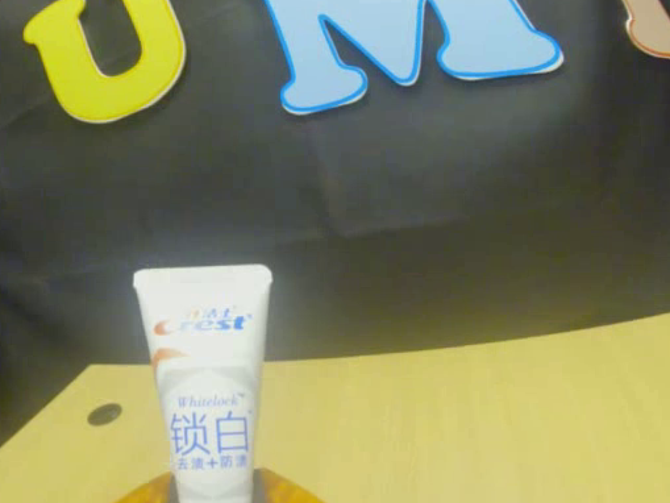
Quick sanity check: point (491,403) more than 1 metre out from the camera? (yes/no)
no

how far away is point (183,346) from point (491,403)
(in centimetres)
About 41.9 centimetres, straight-line.

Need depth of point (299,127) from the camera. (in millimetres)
Estimated at 524 millimetres.

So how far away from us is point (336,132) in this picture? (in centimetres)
It's 51.6 centimetres away.

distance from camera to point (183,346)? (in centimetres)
Maybe 10.9 centimetres.

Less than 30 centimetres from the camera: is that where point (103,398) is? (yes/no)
no

